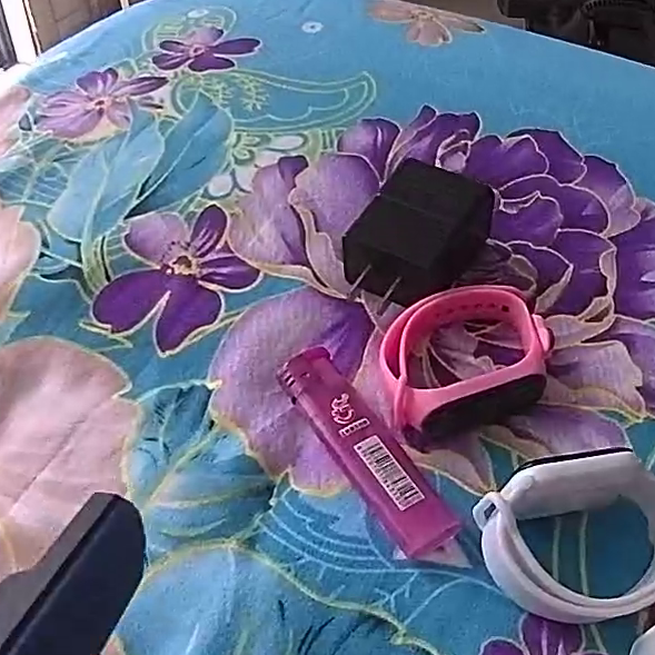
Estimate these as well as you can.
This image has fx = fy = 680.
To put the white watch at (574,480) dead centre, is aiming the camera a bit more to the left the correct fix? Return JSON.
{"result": "no"}

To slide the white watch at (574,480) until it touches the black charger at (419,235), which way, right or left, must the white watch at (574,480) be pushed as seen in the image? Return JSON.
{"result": "left"}

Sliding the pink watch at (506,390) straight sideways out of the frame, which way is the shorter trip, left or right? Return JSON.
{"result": "right"}

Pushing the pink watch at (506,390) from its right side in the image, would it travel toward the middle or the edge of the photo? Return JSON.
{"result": "the middle"}

